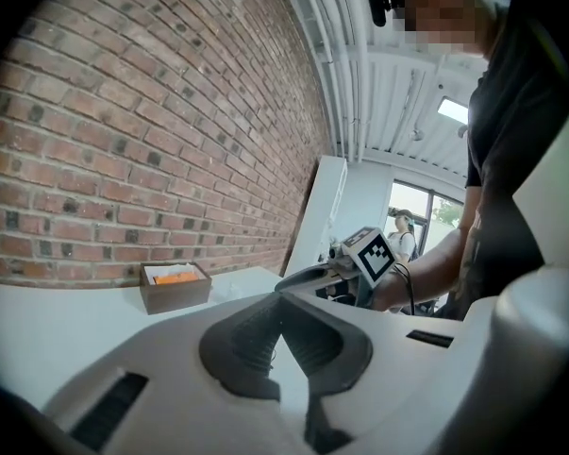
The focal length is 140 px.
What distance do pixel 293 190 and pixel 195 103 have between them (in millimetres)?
983

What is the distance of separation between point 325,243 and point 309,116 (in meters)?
1.24

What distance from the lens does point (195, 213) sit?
0.49 m

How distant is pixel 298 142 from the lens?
103.7 cm

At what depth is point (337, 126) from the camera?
168.7cm

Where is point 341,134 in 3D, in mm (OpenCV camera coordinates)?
(838, -1346, 1778)

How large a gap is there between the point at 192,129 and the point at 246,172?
332 mm

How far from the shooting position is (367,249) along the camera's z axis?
0.18 metres

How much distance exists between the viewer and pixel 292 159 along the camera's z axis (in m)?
1.04

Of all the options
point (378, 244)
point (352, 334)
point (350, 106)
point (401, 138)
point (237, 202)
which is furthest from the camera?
point (401, 138)

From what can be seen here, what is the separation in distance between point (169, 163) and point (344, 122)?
210.1cm

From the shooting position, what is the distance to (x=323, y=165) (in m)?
1.44

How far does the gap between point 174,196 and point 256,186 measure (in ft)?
1.48

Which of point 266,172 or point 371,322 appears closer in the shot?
point 371,322

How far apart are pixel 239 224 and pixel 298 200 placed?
0.81 m

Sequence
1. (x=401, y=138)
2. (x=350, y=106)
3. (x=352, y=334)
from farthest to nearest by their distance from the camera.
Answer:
(x=401, y=138), (x=350, y=106), (x=352, y=334)

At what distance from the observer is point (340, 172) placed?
4.477 ft

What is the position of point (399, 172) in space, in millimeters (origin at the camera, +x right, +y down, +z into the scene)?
(2227, -1038, 2226)

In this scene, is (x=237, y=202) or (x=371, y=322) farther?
(x=237, y=202)

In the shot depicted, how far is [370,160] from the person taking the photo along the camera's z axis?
7.892 ft

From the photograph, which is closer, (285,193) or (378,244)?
(378,244)

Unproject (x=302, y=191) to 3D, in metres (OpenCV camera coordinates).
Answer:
(0.184, -0.370, 1.419)

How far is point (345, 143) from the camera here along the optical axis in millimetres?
2060
